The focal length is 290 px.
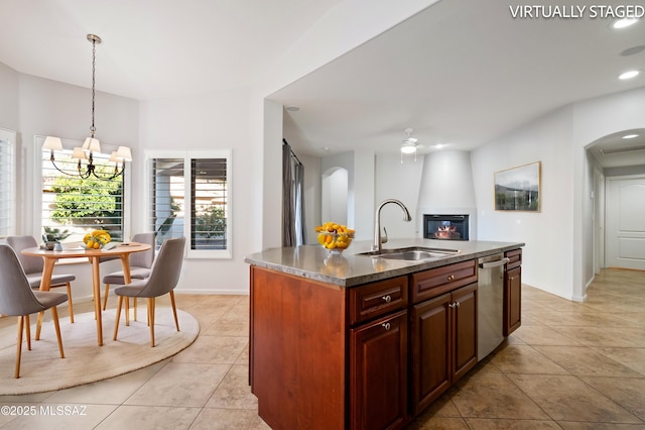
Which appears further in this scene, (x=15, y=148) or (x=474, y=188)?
(x=474, y=188)

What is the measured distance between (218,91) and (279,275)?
368 centimetres

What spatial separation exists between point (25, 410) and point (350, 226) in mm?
5894

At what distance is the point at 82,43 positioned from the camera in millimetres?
3059

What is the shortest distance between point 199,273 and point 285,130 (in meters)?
2.74

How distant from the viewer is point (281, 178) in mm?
3885

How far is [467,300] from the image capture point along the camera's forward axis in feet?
6.32

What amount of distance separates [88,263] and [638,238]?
1052 cm

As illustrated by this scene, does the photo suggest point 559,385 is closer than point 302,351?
No

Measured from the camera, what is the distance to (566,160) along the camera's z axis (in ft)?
13.3

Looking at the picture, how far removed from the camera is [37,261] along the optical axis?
3232mm

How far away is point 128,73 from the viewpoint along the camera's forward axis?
11.9 ft

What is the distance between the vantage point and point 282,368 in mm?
1465

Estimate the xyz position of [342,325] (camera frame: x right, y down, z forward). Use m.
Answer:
(0.08, 0.45, 1.19)

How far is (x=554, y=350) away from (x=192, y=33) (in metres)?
4.51

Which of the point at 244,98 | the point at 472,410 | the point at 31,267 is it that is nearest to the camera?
the point at 472,410

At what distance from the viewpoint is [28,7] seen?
2.52 meters

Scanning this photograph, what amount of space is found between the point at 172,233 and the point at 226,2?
9.99ft

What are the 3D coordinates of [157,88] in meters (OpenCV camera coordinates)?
(-2.30, -1.77, 4.04)

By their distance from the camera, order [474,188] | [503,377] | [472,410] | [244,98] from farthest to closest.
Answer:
[474,188] > [244,98] > [503,377] > [472,410]

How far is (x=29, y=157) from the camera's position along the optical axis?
3590mm

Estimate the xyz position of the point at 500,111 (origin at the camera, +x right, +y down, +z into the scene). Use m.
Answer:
(2.60, -1.51, 4.22)

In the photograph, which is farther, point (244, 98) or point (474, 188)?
point (474, 188)
